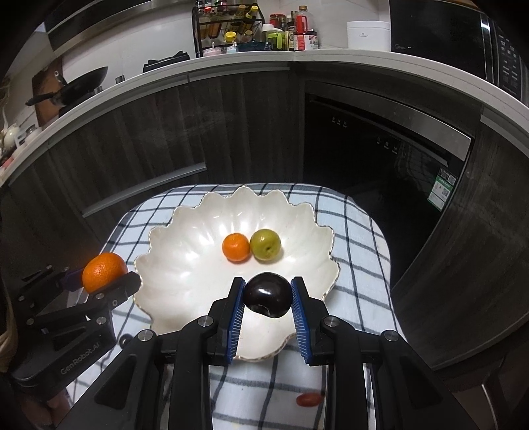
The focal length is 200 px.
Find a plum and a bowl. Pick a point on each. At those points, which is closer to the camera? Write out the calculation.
Plum: pixel (267, 294), depth ~ 10.6 cm
Bowl: pixel (185, 264), depth ~ 31.4 cm
Comparison: 10.6 < 31.4
Closer: plum
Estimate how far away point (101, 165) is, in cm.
52.2
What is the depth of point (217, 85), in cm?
53.4
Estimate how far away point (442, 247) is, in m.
0.33
